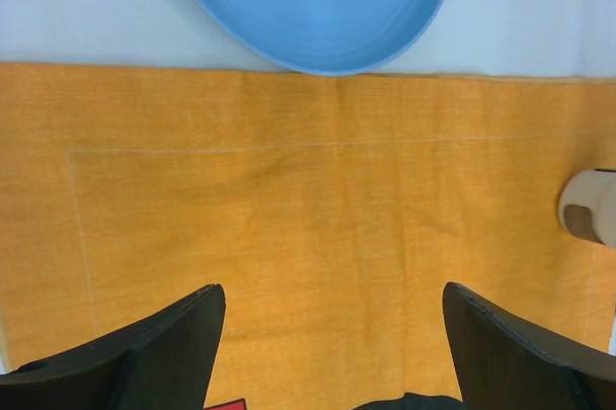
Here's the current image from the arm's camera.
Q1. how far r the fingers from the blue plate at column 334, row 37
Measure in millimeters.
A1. 200 millimeters

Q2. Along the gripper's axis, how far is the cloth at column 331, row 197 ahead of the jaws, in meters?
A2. 0.134 meters

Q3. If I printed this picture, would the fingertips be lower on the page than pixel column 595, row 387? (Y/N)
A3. N

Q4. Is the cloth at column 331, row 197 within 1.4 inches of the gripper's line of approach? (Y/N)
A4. N

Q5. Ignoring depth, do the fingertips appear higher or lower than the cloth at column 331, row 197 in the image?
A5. lower

